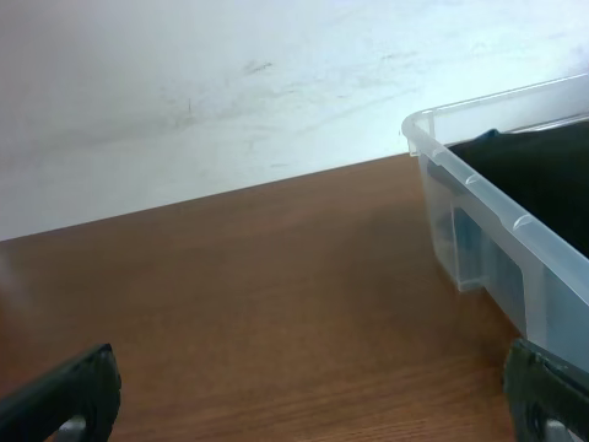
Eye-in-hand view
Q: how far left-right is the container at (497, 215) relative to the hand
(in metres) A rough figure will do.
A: It's 0.09 metres to the right.
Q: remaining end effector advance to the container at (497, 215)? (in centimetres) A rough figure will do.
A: That'd be 11 centimetres.
